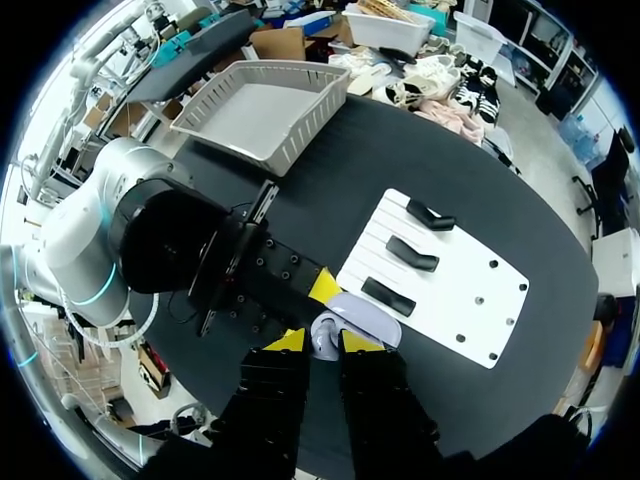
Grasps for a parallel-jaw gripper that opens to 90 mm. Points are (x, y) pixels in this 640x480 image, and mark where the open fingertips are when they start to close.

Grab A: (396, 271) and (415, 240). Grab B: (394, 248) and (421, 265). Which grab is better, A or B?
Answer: A

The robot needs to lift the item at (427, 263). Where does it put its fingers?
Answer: [[400, 270], [415, 242]]

